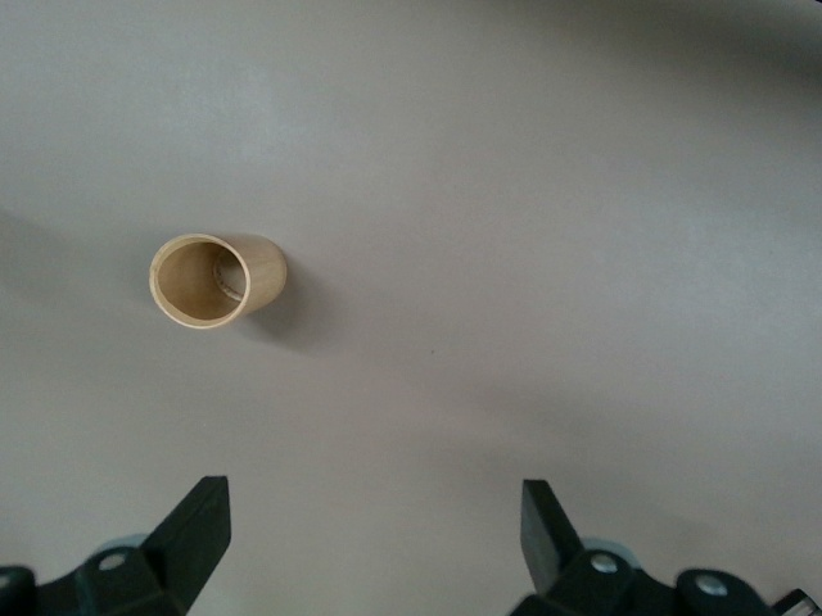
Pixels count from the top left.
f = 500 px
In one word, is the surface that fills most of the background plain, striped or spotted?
Plain

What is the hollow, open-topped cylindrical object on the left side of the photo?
A cup

Is the tan cup at pixel x=216, y=281 further left than the gripper is? Answer yes or no.
yes

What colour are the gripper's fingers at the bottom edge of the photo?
The gripper's fingers are black.

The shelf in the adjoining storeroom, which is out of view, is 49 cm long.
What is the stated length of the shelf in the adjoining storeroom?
49 cm

